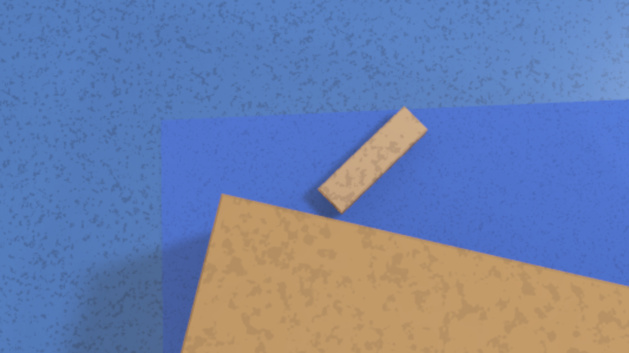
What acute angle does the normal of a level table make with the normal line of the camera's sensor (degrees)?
9
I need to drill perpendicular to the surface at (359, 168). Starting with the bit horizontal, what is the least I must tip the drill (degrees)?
90
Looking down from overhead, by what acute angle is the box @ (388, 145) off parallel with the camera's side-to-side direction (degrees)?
44
